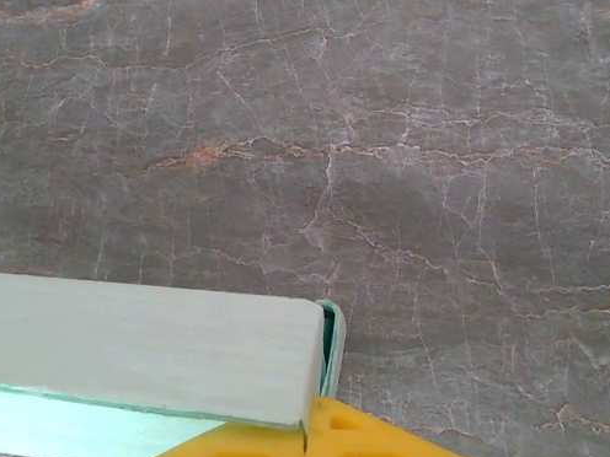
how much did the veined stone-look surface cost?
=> can't tell that from the photo
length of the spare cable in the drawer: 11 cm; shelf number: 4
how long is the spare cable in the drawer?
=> 11 cm
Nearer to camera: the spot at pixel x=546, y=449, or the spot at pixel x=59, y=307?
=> spot at pixel x=59, y=307
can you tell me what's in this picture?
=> a pale, box-like object with green edges sits by the yellow gripper tips, over a grey-brown stone-look surface with lighter veins.
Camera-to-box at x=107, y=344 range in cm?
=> 8.9
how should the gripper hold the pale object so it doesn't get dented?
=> grip it gently, without squeezing hard
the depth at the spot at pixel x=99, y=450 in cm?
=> 9.8
